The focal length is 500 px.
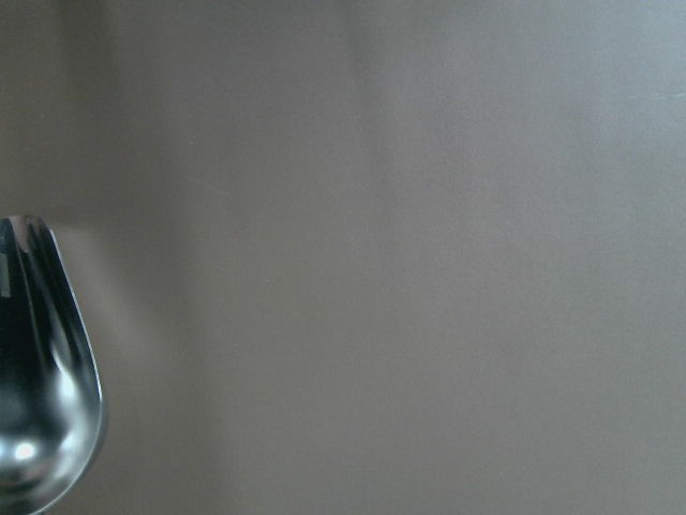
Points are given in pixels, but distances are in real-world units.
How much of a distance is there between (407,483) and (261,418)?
0.304 ft

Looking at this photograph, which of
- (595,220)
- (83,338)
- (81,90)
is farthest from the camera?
(595,220)

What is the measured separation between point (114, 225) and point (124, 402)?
97 millimetres

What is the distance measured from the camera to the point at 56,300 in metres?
0.246

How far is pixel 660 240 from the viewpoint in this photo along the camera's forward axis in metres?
0.291

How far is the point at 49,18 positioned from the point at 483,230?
0.261m

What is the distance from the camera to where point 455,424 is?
0.941ft

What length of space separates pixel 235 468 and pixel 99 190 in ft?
0.557

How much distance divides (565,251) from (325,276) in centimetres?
14.0

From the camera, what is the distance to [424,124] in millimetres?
278

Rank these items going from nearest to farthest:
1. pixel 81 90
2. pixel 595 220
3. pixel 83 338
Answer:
1. pixel 83 338
2. pixel 81 90
3. pixel 595 220

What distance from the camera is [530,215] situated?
11.20 inches

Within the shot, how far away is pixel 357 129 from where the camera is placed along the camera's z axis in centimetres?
27.5

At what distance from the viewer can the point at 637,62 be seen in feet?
0.935

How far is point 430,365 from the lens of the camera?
0.284 metres

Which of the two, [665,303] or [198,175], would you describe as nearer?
[198,175]

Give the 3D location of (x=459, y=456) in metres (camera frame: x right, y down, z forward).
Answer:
(0.067, 0.116, 0.288)

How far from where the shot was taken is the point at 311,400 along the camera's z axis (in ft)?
0.918

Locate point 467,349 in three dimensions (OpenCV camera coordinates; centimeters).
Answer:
(7.1, 5.4, 28.5)

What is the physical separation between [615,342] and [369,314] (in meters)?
0.148

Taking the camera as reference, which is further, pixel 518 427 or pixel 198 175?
pixel 518 427

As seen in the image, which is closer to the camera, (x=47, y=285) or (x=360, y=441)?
(x=47, y=285)

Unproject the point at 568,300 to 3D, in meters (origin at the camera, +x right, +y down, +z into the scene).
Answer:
(0.131, 0.026, 0.289)
